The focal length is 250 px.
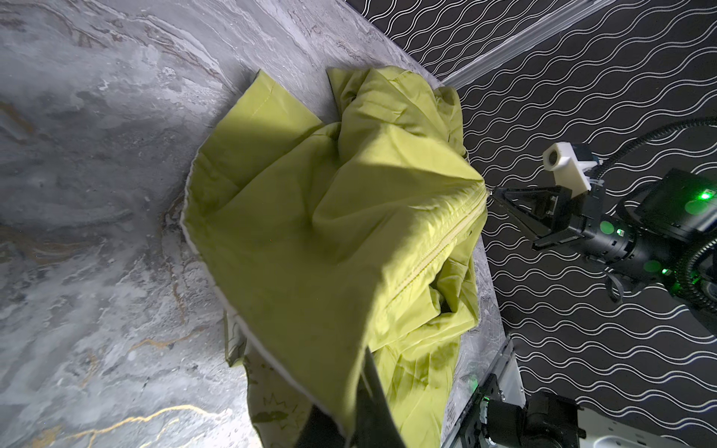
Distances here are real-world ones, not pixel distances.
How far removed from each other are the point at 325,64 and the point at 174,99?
223mm

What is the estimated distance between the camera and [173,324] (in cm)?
18.1

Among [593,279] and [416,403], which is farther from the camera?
[593,279]

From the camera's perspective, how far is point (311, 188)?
26.4 centimetres

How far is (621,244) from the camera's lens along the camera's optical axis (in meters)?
0.29

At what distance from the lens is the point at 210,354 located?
19.3cm

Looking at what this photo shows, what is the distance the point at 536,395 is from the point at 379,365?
13.85 inches

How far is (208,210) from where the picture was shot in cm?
20.4

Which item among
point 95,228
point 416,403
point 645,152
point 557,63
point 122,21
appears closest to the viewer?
point 95,228

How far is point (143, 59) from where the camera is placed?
203 millimetres

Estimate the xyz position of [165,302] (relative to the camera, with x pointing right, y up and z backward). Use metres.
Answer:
(-0.135, -0.062, -0.181)

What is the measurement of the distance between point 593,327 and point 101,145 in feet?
2.90

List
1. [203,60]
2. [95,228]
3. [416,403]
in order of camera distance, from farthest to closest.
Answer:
[416,403] > [203,60] > [95,228]

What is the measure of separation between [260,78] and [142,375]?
0.25 metres

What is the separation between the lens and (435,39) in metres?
0.62

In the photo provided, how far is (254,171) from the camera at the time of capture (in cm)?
23.9

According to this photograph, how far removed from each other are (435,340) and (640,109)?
65.4cm

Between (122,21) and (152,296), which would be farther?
(122,21)

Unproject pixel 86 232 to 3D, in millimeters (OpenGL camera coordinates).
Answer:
(-171, -13, -160)

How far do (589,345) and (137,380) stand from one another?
828mm

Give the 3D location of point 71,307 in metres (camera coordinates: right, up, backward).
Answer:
(-0.168, -0.054, -0.149)

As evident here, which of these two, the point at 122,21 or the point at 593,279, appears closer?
the point at 122,21

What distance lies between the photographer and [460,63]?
732 mm
